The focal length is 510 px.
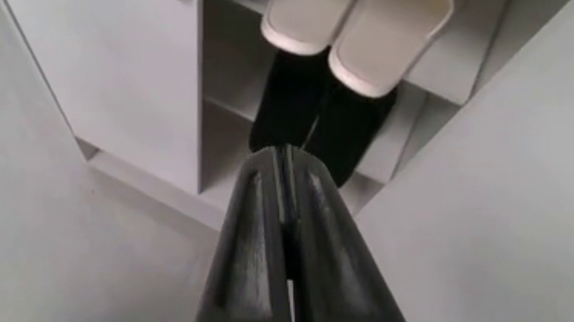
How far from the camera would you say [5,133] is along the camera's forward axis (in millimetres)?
1011

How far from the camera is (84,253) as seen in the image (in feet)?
3.062

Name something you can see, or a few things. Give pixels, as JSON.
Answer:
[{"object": "open door", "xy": [526, 254]}]

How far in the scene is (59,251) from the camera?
3.049 feet

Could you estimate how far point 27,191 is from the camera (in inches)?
38.00

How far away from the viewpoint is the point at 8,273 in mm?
908

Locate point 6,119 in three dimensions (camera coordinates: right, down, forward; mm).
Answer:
(-592, -89, 1023)

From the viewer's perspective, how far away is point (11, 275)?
908mm

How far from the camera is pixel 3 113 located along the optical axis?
1029mm

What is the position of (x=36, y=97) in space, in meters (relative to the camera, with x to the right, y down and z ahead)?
(-0.539, -0.137, 1.049)

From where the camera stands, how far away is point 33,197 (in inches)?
37.88
